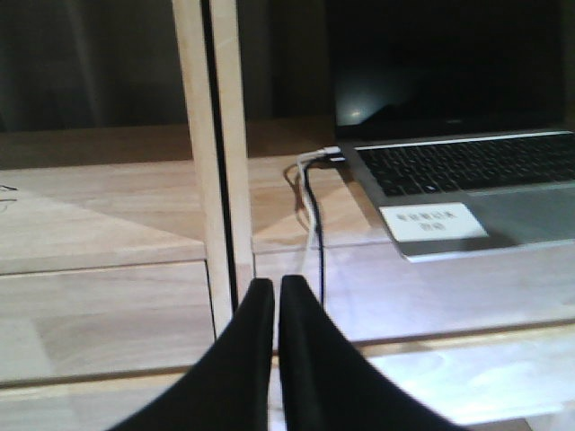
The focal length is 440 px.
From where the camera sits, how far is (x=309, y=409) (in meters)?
0.063

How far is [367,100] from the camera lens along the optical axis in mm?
549

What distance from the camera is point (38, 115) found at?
72.2 cm

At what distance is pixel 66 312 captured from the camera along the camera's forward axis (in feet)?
1.370

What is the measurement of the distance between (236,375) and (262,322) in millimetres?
19

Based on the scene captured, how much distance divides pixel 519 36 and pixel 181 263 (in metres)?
0.502

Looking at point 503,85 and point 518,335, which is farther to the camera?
point 503,85

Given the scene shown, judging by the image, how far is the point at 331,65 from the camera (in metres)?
0.540

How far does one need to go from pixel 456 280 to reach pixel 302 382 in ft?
1.403

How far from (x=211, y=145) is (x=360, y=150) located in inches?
9.07

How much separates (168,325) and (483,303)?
13.01 inches

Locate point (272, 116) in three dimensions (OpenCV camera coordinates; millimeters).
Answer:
(-7, -133, 722)

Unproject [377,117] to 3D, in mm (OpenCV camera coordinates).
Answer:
(126, -100, 553)

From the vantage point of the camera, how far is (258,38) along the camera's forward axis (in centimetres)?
65.8

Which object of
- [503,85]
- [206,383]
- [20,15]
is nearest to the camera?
[206,383]

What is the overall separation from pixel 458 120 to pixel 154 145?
392 millimetres

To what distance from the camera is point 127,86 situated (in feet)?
2.358

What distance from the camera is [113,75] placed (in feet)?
2.324

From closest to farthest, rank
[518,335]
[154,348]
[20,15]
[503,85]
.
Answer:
[154,348] < [518,335] < [503,85] < [20,15]

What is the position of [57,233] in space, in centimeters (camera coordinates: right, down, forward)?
(-20.1, 3.3, 41.1)

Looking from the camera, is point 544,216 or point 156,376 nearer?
point 544,216

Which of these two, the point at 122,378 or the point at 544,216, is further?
the point at 122,378

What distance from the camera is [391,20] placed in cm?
53.9
